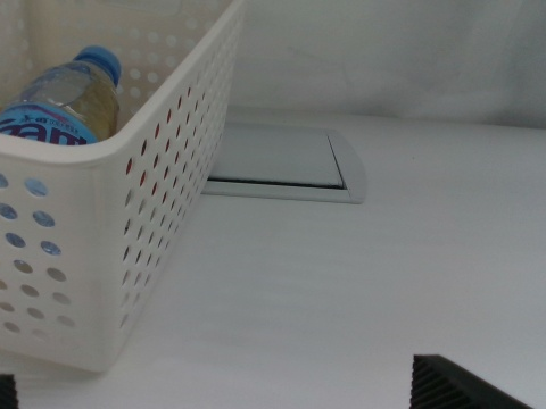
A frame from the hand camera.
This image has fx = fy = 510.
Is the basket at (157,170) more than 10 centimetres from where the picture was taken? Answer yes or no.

yes

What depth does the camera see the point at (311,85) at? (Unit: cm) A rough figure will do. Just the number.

53

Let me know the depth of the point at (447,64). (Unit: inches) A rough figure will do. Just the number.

21

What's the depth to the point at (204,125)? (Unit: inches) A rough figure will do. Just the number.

13

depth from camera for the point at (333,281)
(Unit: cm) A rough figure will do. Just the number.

34

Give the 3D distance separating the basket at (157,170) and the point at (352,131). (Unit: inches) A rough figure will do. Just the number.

11

